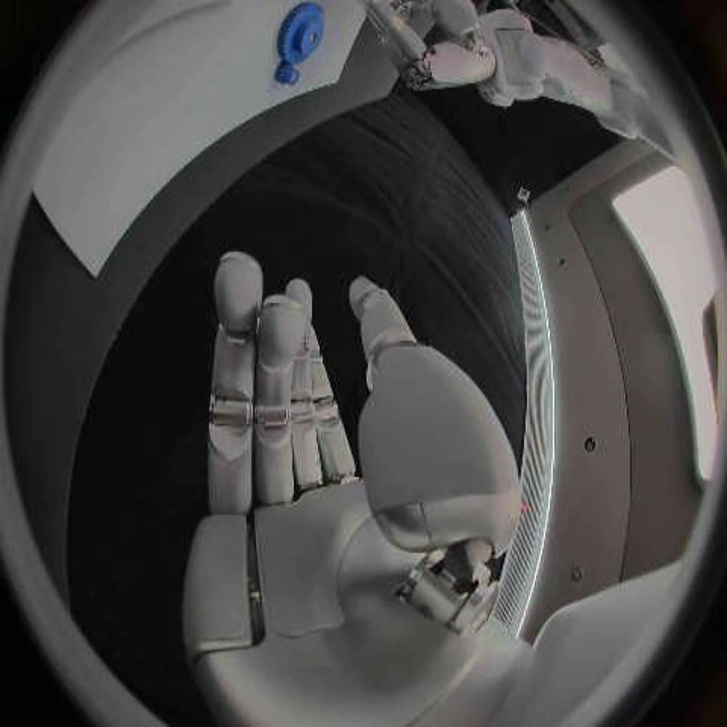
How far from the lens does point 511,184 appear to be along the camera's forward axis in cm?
191.1

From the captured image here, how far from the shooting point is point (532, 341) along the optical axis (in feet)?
4.941

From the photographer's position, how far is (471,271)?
3.819 ft

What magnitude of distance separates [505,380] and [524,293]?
1220 millimetres

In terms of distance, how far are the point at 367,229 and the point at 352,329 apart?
0.364 meters

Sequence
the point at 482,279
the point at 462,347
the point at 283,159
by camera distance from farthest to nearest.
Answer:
the point at 482,279, the point at 462,347, the point at 283,159

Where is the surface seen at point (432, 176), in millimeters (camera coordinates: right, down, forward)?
(531, -1060, 1157)

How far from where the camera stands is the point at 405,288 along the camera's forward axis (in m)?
0.808

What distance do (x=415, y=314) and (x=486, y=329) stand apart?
67.0 centimetres

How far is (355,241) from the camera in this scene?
707mm

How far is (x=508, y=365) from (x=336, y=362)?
131.3 centimetres

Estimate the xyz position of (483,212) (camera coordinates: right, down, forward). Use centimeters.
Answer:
(125.6, -119.6, 158.5)

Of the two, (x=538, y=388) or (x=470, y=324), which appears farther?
(x=538, y=388)

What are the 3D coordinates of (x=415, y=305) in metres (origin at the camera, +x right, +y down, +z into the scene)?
(0.246, -0.195, 0.825)

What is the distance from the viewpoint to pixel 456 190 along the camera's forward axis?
1336 millimetres

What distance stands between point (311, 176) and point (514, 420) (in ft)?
5.456

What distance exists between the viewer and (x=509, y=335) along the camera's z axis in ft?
4.389

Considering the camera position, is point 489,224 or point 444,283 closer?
point 444,283

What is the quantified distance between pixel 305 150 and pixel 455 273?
0.919 metres

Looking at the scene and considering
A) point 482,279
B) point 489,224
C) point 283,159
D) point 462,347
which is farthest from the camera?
point 489,224

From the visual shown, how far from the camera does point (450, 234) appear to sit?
1.108 meters

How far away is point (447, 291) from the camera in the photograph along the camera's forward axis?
0.970 meters

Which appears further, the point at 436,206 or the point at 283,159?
the point at 436,206
